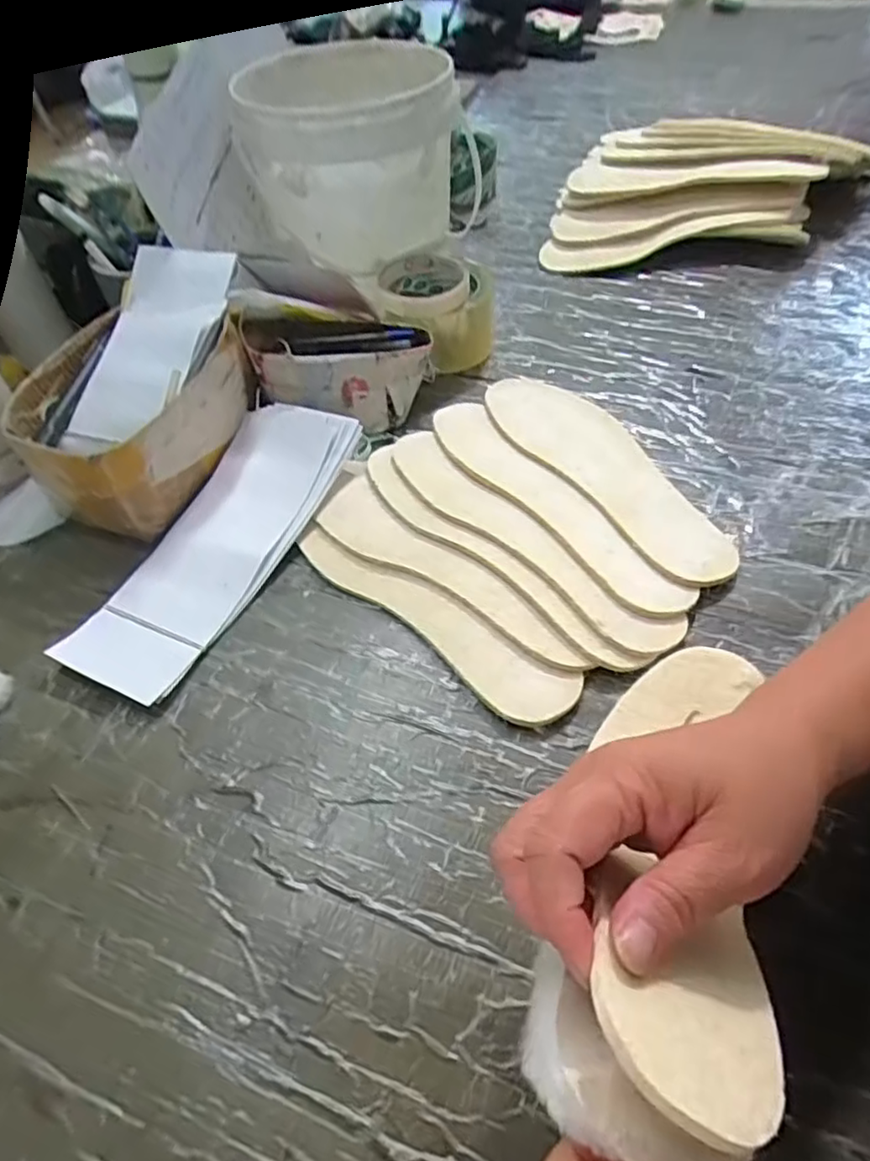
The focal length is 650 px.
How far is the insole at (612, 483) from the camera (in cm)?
51.9
